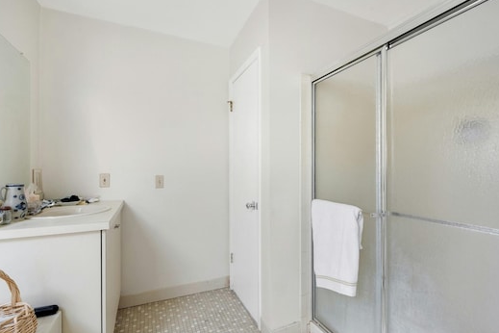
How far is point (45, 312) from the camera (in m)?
1.117
